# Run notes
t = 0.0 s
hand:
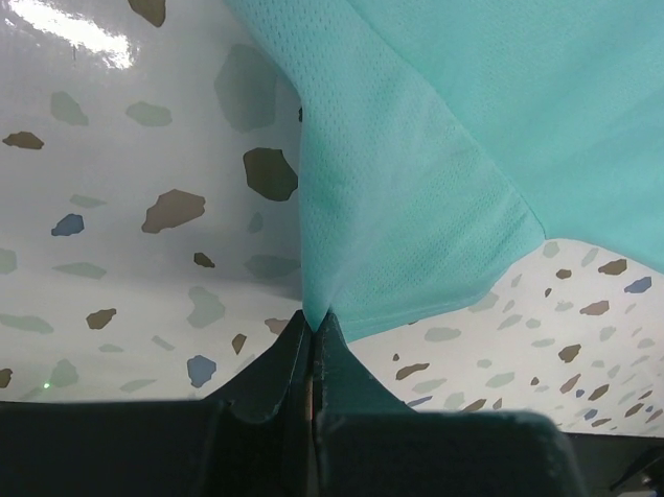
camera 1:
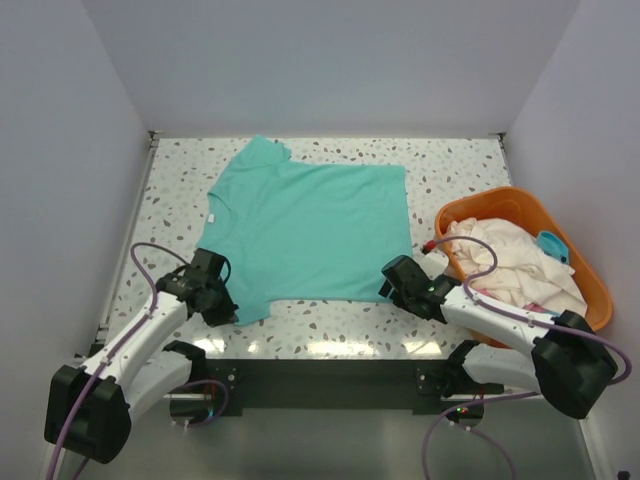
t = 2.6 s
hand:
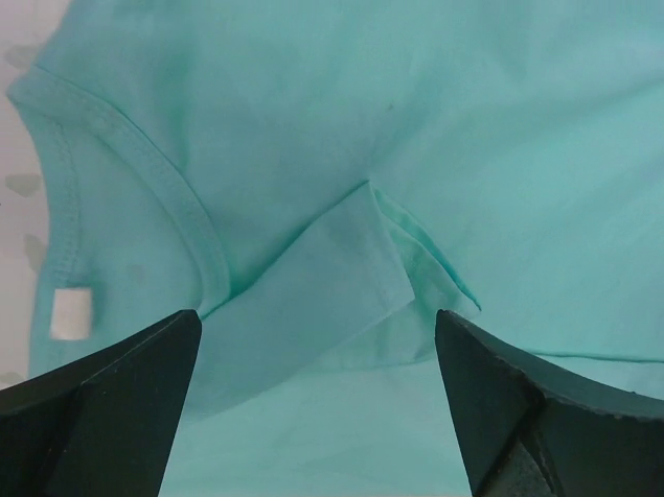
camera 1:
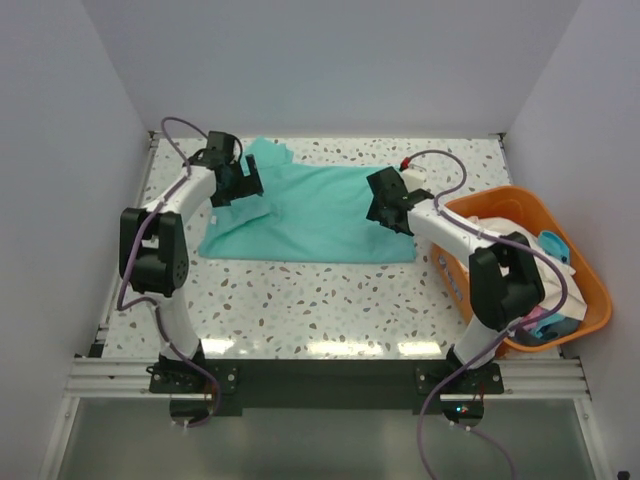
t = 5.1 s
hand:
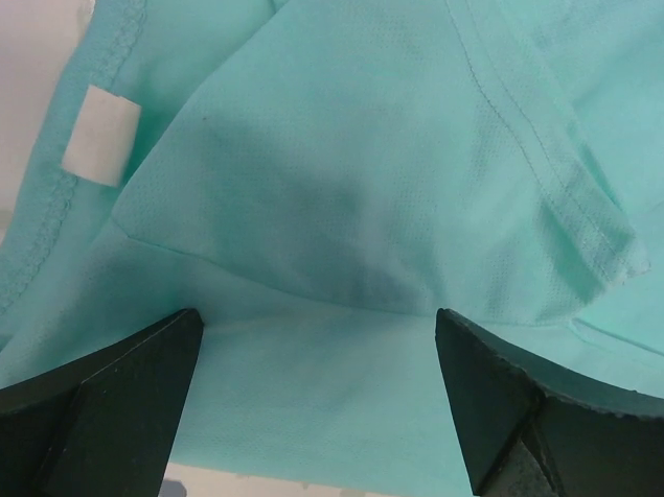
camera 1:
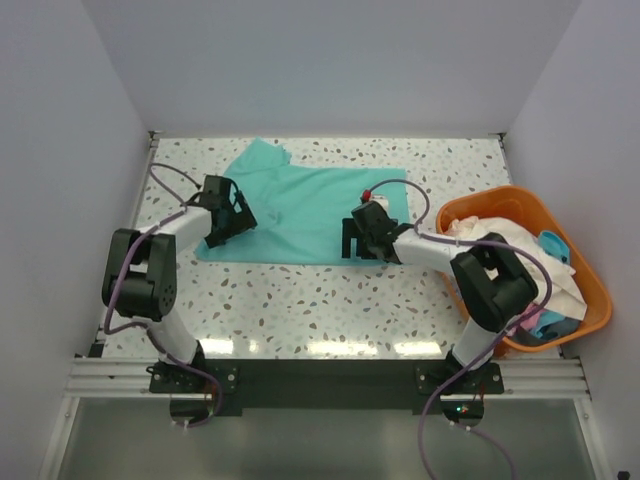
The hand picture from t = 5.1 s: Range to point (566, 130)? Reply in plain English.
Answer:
From where the picture was taken, point (566, 130) is about 14.9 cm away.
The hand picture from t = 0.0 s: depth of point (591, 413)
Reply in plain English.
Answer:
Looking through the camera, point (591, 413) is about 31.4 cm away.
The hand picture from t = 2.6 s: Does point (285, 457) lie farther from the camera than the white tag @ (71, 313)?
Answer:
Yes
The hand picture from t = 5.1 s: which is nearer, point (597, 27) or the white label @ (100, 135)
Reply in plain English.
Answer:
Point (597, 27) and the white label @ (100, 135) differ in depth, and the closer of them is the white label @ (100, 135).
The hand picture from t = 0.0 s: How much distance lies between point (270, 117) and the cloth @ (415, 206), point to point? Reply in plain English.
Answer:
A string stretched from point (270, 117) to the cloth @ (415, 206) would measure 6.3 cm.
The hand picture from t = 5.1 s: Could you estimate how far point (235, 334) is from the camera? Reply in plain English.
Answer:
The depth of point (235, 334) is 15.4 cm.
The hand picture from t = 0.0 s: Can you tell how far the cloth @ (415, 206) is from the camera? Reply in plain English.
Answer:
The camera is separated from the cloth @ (415, 206) by 15.2 cm.
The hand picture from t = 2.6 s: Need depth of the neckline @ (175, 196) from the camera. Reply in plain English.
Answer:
The depth of the neckline @ (175, 196) is 19.2 cm.
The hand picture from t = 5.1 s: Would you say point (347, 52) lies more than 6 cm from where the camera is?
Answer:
Yes
